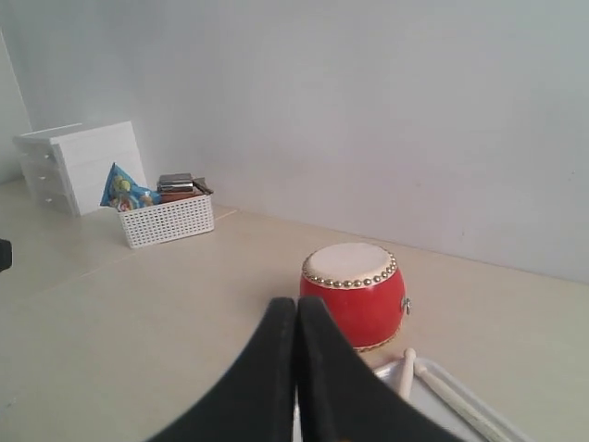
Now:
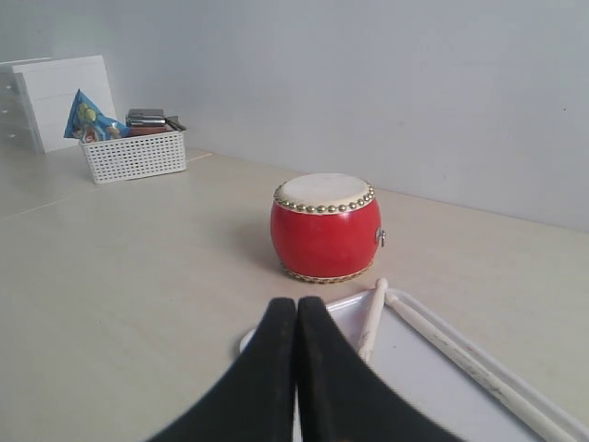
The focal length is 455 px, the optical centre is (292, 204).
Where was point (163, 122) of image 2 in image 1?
[191, 186]
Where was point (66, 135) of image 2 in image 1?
[102, 204]
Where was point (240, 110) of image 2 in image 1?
[263, 171]
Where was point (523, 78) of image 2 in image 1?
[531, 144]
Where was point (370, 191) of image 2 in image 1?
[393, 261]
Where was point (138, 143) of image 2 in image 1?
[169, 208]
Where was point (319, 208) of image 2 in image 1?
[346, 282]
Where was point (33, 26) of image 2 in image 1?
[65, 94]
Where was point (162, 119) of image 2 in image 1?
[190, 182]
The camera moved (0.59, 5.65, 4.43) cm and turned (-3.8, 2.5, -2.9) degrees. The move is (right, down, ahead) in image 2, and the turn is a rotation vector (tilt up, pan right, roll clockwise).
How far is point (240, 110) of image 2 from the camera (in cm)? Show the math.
Match in image 1: (263, 171)
Lens distortion: small
Corrected for the turn = (263, 171) rotated by (3.8, -2.5, 2.9) degrees = (245, 138)
Shift in y = 138 - 110 = 28 px
Pixels from centre = 138 - 204 = -66 px
Depth = (focal length * move down - pixels from centre * move ahead) / shift = (455 * 5.65 - (-66) * 4.43) / 28 = (2570.75 - (-292.38)) / 28 = 2863.13 / 28 = 102.3 cm
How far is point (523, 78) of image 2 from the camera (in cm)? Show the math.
Match in image 1: (531, 144)
Lens distortion: small
Corrected for the turn = (531, 144) rotated by (3.8, -2.5, 2.9) degrees = (512, 126)
Shift in y = 126 - 78 = 48 px
Pixels from centre = 126 - 204 = -78 px
Depth = (focal length * move down - pixels from centre * move ahead) / shift = (455 * 5.65 - (-78) * 4.43) / 48 = (2570.75 - (-345.54)) / 48 = 2916.29 / 48 = 60.8 cm
